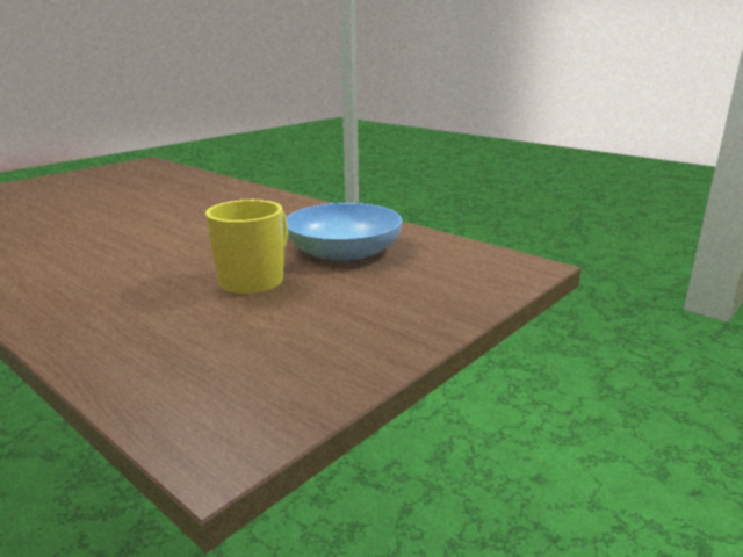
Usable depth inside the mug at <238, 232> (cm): 9
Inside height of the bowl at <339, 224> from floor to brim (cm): 4
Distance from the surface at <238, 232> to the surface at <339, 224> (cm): 26
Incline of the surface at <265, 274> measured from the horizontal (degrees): 85
